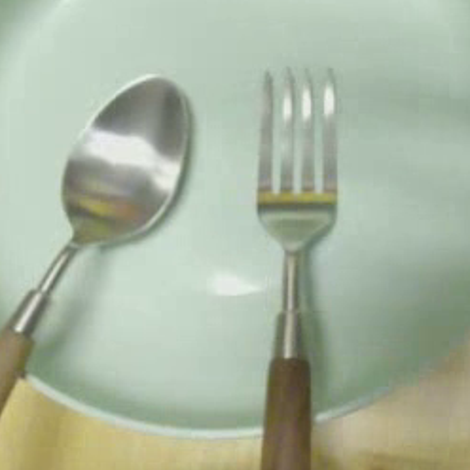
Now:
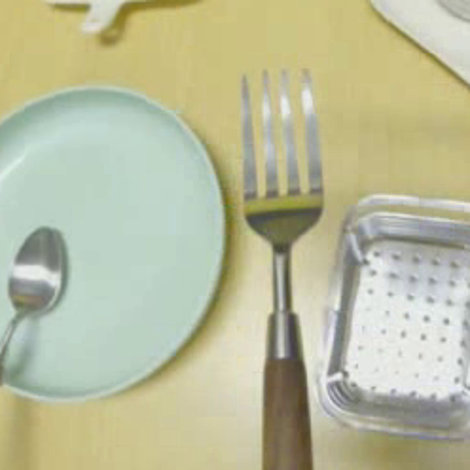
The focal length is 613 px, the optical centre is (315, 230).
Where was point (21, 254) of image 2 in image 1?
[108, 114]
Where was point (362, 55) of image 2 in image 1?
out of view
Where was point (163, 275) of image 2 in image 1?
[404, 205]
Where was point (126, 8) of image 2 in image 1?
out of view
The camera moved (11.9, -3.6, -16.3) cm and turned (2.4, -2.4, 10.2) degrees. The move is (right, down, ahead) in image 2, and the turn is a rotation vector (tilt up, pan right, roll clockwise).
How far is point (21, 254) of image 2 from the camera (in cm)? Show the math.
Same point in image 1: (108, 114)
Lens distortion: too large to triangulate
Estimated depth ≈ 35.2 cm
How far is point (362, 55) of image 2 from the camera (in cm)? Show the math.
Same point in image 1: out of view, so can't triangulate
Estimated depth ≈ 37.2 cm
